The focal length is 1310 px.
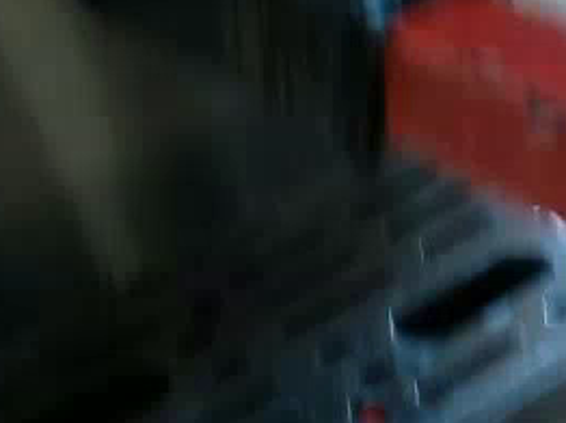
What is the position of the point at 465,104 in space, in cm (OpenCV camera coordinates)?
(2.2, -1.3, 16.2)

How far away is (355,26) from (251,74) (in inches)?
0.95

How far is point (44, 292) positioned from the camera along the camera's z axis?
0.368m

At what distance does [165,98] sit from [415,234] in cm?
8.5

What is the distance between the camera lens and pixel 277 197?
41.7 cm

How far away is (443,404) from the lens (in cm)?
32.3

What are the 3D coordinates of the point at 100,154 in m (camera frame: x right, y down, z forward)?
(-0.051, -0.016, 0.366)

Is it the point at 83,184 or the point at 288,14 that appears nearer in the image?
the point at 288,14

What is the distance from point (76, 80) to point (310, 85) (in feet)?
0.597

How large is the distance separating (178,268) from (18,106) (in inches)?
2.93

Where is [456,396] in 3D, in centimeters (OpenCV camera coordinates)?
(4.4, 4.6, 32.6)

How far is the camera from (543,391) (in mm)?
327

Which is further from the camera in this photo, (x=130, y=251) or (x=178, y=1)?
(x=130, y=251)

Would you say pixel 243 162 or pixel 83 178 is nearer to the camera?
pixel 83 178

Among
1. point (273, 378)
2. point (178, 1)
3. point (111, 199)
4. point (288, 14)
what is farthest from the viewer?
point (111, 199)

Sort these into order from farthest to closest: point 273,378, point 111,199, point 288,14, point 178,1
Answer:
point 111,199 → point 273,378 → point 178,1 → point 288,14

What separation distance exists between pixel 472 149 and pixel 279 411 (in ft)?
0.573

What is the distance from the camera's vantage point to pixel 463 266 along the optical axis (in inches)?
14.89

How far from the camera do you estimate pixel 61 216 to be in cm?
36.4

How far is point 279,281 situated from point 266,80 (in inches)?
7.72

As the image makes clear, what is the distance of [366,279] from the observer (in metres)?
0.376

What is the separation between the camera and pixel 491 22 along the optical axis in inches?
6.62

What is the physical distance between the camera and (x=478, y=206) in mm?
407
